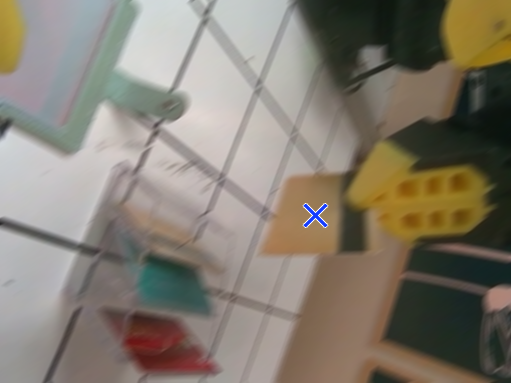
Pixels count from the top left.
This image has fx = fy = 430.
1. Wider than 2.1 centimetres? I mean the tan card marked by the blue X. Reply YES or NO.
YES
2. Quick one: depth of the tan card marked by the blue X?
around 21.0 centimetres
